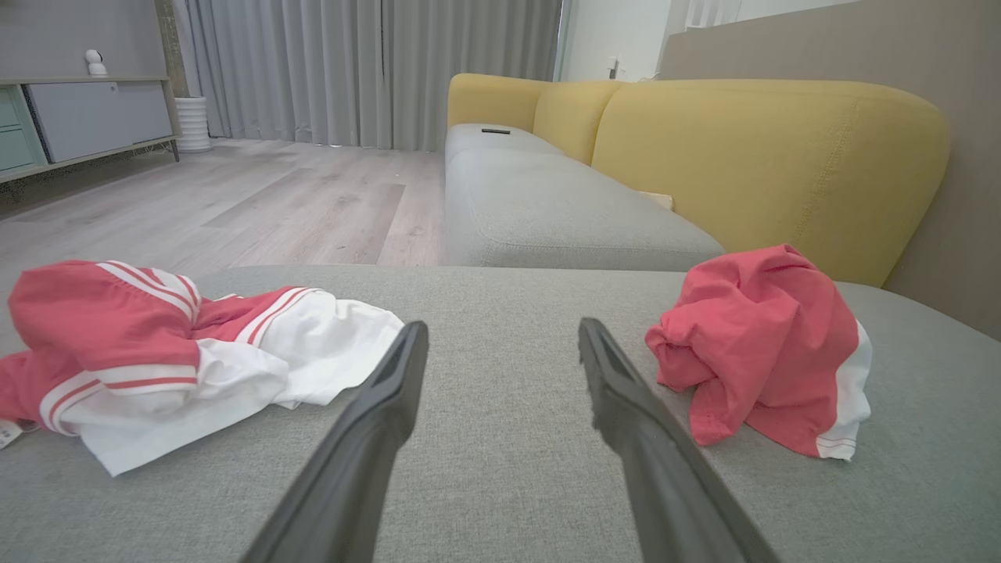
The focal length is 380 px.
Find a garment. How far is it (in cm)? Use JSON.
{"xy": [759, 341], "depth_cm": 23.4}
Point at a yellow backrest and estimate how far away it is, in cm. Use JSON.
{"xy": [798, 163], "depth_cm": 69.9}
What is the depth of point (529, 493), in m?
0.218
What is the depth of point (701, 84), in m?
1.062
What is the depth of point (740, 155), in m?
0.837
